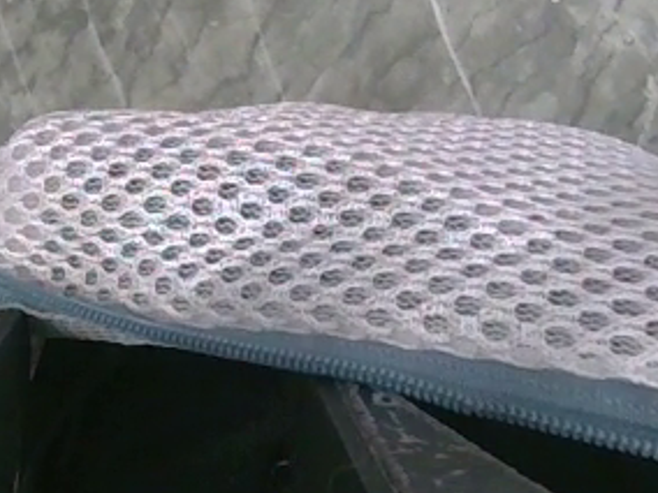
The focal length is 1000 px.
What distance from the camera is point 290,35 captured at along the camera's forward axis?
22.4 cm

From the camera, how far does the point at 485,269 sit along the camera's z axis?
0.401 ft

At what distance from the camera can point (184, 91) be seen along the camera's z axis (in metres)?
0.22

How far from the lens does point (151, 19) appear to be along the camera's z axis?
0.22 m

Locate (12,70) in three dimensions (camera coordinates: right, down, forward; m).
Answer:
(-0.072, -0.040, 0.218)

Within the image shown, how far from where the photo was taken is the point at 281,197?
0.429 feet

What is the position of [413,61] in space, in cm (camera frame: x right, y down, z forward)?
(1.8, -4.1, 22.7)

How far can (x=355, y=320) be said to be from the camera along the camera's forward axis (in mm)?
123

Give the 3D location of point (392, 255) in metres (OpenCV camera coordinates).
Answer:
(0.007, 0.001, 0.125)

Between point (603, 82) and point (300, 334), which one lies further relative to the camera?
point (603, 82)

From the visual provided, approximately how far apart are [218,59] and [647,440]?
0.14 meters

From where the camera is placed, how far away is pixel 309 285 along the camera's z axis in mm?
125

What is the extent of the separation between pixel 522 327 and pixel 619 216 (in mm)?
20

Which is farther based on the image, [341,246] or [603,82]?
[603,82]

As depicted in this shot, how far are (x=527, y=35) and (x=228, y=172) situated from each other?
0.385 ft

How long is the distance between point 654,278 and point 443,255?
0.078 ft

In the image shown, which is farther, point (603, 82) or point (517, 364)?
point (603, 82)

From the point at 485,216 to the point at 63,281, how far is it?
0.06 m

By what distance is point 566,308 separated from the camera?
4.62 inches

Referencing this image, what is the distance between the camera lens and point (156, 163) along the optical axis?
0.14 metres

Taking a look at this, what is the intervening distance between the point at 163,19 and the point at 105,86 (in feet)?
0.07
